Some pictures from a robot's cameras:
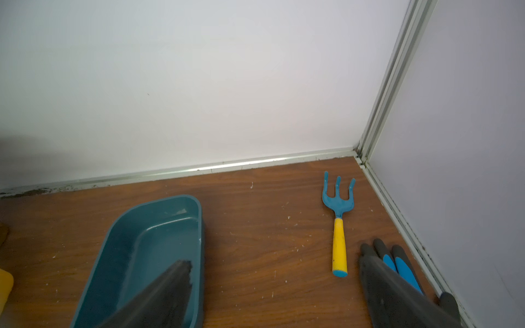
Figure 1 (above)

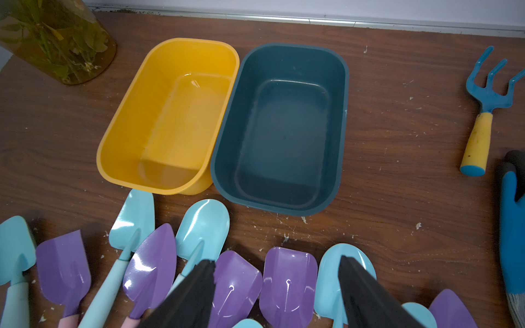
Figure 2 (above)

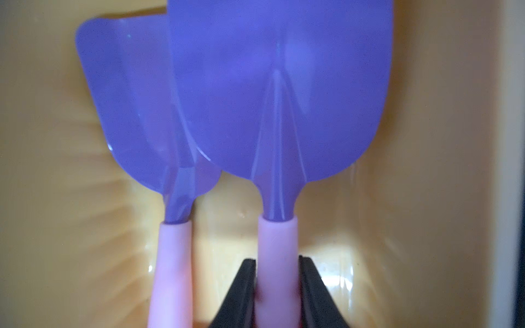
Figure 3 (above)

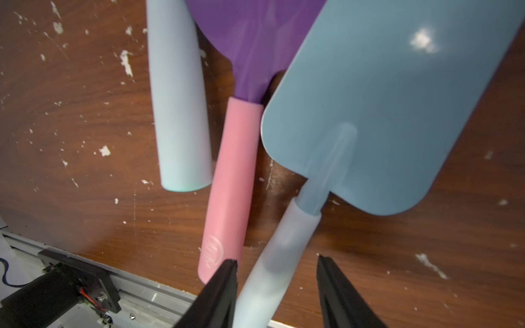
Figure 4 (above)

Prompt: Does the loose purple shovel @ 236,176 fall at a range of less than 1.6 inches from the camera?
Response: no

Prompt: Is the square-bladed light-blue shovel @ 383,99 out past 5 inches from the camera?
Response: no

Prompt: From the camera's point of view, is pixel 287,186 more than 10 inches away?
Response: no

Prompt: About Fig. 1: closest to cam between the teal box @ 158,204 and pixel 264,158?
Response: the teal box @ 158,204

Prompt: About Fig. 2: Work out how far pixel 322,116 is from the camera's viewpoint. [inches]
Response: 12.8 inches

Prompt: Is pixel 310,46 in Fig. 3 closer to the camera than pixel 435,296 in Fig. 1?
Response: yes

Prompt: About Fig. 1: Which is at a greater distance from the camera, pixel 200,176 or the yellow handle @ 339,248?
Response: pixel 200,176

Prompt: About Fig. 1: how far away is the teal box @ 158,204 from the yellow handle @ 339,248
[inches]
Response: 14.5 inches

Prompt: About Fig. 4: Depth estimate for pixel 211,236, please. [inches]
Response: 4.1 inches

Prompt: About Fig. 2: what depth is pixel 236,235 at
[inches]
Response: 10.9 inches

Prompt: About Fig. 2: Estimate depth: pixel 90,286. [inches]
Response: 10.1 inches

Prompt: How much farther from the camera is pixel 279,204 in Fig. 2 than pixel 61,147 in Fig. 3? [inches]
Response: 7.6 inches

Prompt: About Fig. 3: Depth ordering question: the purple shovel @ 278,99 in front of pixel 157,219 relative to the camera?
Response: yes

